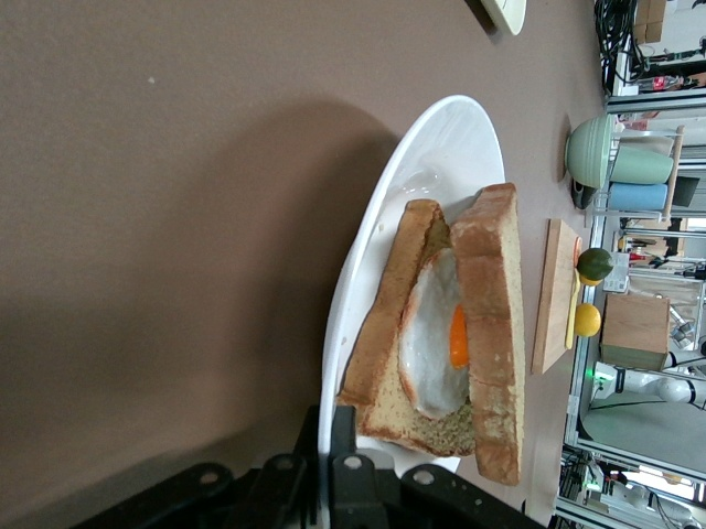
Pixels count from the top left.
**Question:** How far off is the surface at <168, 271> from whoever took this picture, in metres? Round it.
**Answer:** Estimated at 0.12 m.

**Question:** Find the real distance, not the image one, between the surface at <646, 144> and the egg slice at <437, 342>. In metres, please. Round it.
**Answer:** I get 1.03 m.

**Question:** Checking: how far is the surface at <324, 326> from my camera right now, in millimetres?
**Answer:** 180 mm.

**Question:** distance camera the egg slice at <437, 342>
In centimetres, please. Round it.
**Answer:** Its depth is about 19 cm.

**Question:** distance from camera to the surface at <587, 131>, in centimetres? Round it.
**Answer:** 68 cm from the camera.

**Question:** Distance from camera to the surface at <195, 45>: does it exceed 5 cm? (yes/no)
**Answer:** Yes

